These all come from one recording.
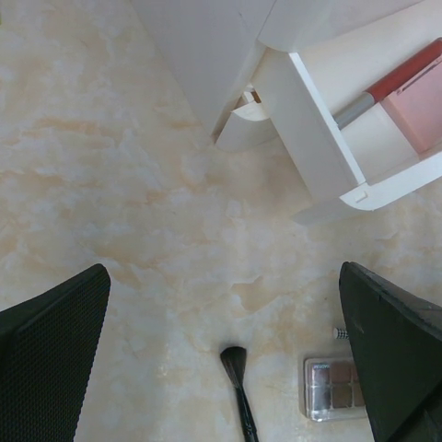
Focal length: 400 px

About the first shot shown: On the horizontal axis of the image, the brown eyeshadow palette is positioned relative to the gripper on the right.
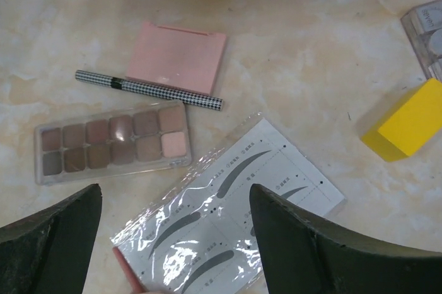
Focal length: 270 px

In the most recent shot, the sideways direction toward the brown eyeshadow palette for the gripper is left.
